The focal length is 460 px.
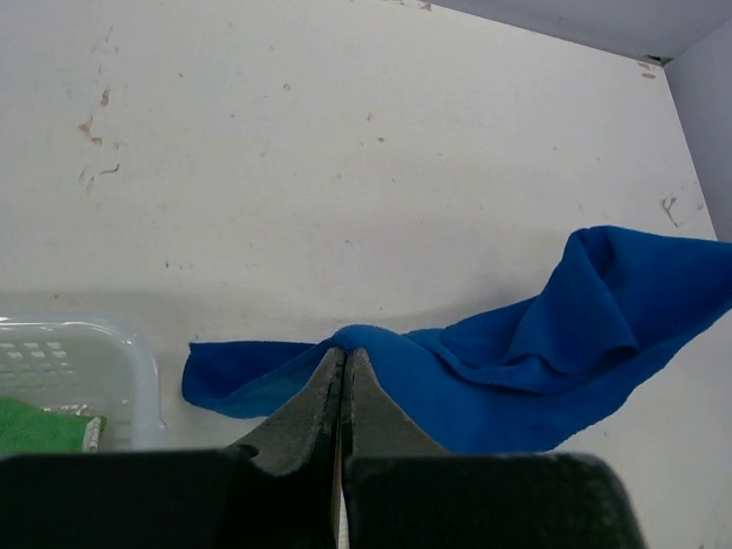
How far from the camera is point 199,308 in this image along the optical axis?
36.9 cm

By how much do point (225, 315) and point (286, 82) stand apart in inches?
9.62

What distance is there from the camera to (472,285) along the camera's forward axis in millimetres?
473

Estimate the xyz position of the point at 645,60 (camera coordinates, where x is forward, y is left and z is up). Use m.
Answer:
(0.756, -0.472, 0.362)

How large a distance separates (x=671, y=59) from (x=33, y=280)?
0.957 m

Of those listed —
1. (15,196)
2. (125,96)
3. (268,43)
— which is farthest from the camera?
(268,43)

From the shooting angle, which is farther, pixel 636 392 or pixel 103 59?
pixel 636 392

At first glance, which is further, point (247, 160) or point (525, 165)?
point (525, 165)

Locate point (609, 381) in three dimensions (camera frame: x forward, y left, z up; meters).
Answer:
(0.354, -0.192, -0.084)

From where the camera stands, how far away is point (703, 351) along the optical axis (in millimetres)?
578

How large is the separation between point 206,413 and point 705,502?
1.825 ft

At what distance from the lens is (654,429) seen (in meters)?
0.510

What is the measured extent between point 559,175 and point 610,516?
1.973 ft

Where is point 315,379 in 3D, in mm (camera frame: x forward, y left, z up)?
(112, 12, -26)

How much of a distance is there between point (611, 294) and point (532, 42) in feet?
1.418

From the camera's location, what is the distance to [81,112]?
37.8 cm

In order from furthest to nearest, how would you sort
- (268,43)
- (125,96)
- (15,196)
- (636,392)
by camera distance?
(636,392) > (268,43) > (125,96) > (15,196)

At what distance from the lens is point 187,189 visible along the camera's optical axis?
0.393 meters

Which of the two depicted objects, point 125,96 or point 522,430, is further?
point 125,96

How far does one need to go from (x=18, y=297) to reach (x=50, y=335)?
4.61 inches

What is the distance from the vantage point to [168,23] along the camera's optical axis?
1.409 ft

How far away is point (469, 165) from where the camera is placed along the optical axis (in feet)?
1.698

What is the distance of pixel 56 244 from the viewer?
344 millimetres
